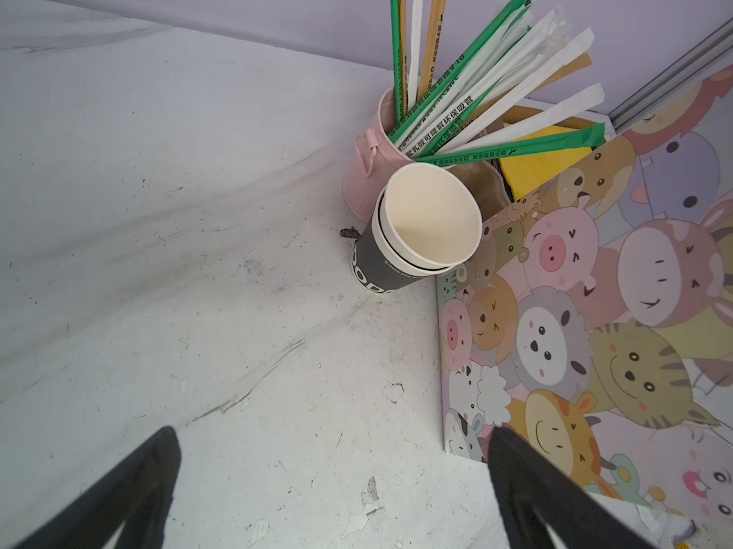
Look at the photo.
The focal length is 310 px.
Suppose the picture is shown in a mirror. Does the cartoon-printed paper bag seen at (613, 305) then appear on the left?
yes
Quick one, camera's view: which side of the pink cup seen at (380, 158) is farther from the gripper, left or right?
right
